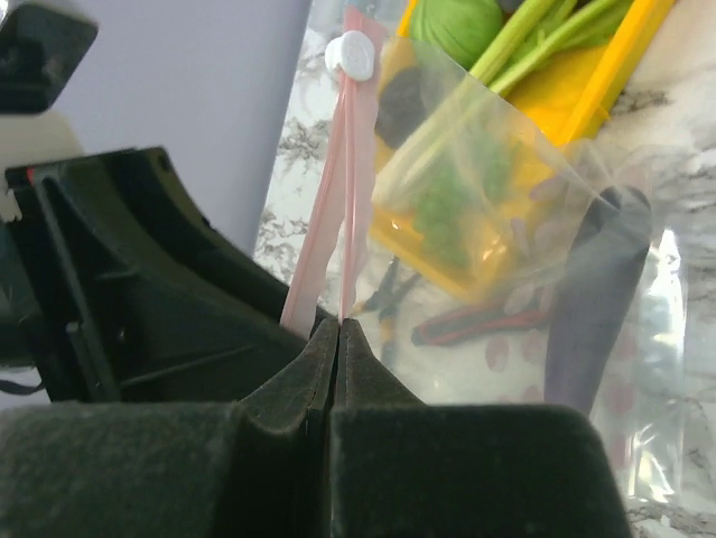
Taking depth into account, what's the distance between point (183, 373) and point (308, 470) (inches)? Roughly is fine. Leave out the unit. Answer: 5
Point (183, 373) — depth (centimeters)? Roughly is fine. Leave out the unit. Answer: 17
